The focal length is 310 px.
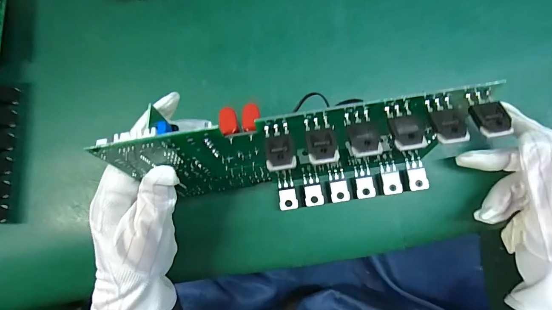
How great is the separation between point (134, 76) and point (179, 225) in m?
0.150

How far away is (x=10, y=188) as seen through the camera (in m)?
0.293

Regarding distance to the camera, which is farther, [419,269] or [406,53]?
[419,269]

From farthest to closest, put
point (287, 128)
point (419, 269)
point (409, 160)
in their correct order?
point (419, 269) > point (409, 160) > point (287, 128)

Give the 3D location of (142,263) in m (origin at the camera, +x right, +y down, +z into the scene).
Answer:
(-0.097, 0.079, 0.221)

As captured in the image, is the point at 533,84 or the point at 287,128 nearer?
the point at 287,128

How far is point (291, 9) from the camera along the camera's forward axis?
0.974ft

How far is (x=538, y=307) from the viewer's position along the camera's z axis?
0.722 ft

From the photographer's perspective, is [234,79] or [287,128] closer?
[287,128]

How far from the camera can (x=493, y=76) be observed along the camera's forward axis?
279 millimetres

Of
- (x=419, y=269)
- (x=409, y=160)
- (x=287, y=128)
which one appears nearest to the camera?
(x=287, y=128)

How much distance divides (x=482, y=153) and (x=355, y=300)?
0.212 m

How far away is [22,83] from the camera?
0.302 meters

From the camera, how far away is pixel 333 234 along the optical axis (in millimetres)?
277

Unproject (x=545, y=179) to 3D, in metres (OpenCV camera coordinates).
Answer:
(0.192, 0.018, 0.217)

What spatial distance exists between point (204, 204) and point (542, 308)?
0.272 m

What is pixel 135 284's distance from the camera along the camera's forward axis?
228 millimetres

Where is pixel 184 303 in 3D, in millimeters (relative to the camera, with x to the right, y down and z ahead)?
(-119, 193, 396)

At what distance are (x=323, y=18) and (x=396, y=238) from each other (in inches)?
8.51

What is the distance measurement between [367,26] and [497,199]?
18.9 cm

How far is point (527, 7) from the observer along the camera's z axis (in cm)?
28.4

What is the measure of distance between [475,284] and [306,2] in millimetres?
354

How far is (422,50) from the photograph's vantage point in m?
0.292
